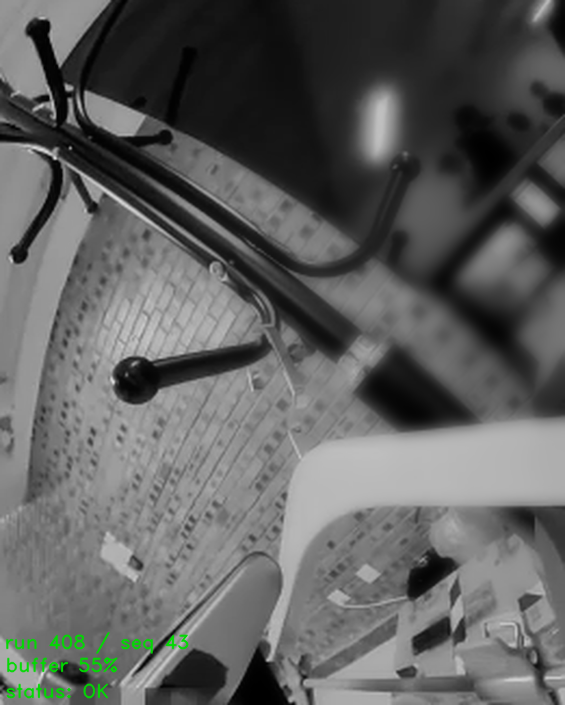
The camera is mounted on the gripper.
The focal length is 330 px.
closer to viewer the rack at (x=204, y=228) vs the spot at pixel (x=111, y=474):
the rack at (x=204, y=228)
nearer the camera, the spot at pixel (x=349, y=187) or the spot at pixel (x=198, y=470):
the spot at pixel (x=349, y=187)
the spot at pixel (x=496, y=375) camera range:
85.5 cm
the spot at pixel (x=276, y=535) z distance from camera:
121.8 cm
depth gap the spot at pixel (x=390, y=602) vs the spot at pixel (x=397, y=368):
84.8 cm
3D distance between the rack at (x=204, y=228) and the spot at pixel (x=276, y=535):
128.4 cm
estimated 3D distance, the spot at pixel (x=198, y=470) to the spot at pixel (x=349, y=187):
126.3 cm
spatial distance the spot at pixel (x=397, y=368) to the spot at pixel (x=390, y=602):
138.2 cm
